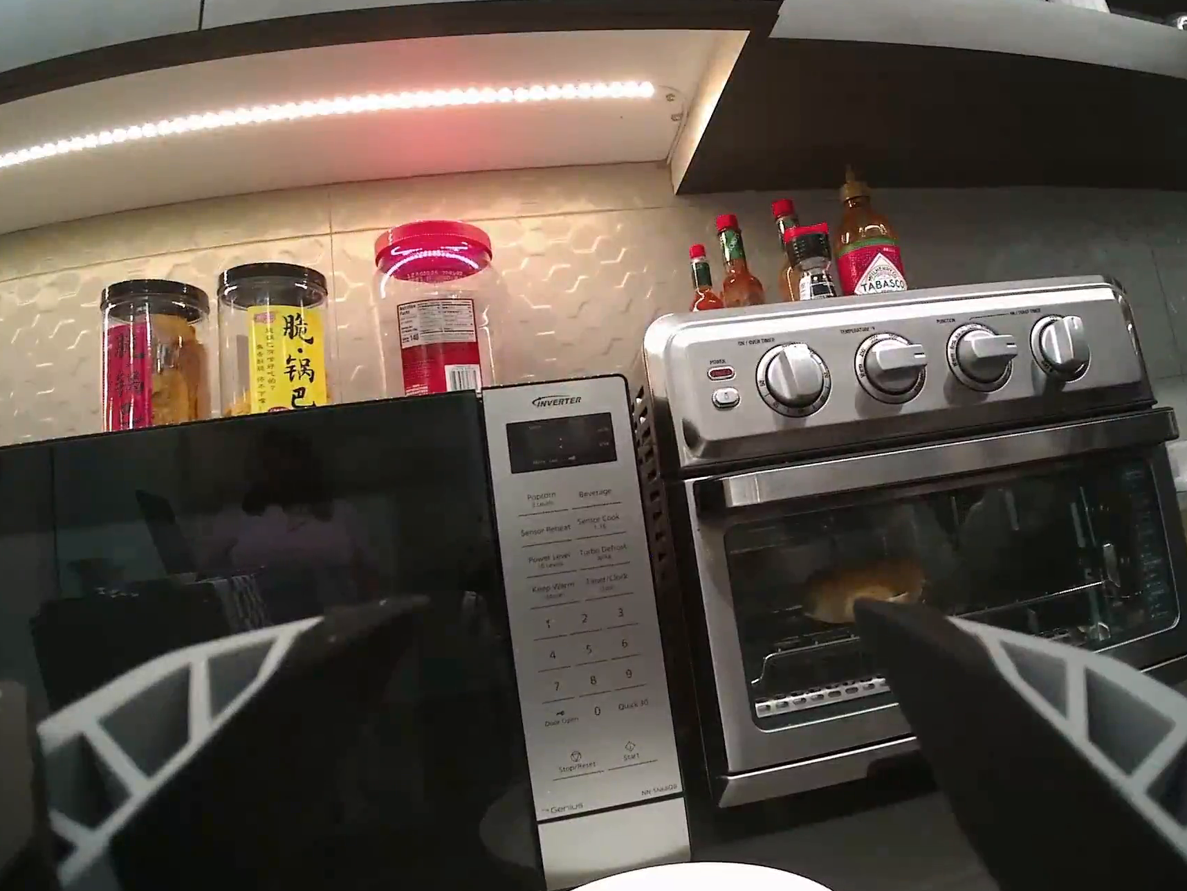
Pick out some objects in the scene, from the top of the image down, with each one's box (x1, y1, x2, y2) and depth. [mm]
1. hot sauce bottle: [836, 167, 908, 295], 681 mm
2. hot sauce bottle: [715, 213, 765, 307], 705 mm
3. clear plastic jar: [374, 220, 502, 396], 683 mm
4. clear plastic jar: [217, 262, 331, 416], 557 mm
5. clear plastic jar: [100, 279, 212, 431], 542 mm
6. bread roll: [804, 559, 924, 624], 450 mm

